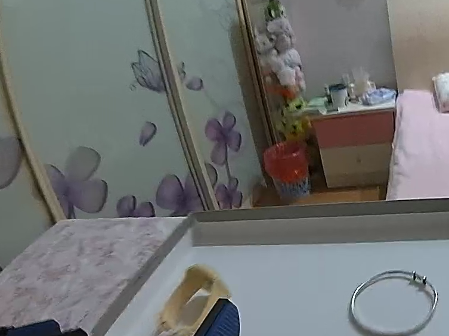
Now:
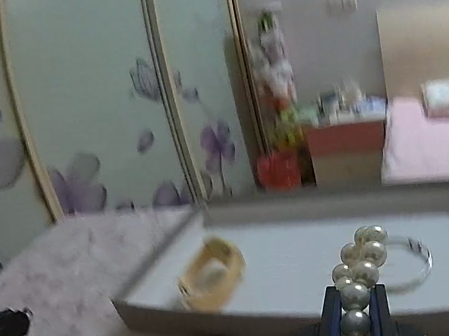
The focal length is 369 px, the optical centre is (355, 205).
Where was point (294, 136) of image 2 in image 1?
[302, 126]
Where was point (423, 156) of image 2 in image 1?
[433, 151]
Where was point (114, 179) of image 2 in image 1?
[115, 173]
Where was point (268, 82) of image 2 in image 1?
[275, 70]
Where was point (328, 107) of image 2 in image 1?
[337, 97]
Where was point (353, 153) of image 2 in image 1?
[362, 144]
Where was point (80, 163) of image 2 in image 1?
[79, 158]
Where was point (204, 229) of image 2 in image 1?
[193, 248]
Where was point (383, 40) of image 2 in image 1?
[393, 29]
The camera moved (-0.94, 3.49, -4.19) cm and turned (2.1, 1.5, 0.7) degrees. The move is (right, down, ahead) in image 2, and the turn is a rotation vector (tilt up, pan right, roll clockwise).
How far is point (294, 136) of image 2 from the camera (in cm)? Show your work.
Same point in image 1: (302, 126)
Lens distortion: small
With the camera's turn undone = (302, 126) rotated by (-2.1, -1.5, -0.7) degrees = (292, 140)
Shift in y = 140 - 136 = 4 px, too small to triangulate
Depth ~ 212.1 cm
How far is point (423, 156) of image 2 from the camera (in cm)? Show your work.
Same point in image 1: (433, 151)
Lens distortion: small
With the camera's turn undone = (433, 151) rotated by (-2.1, -1.5, -0.7) degrees = (422, 164)
Shift in y = 164 - 156 = 8 px, too small to triangulate
Depth ~ 135.4 cm
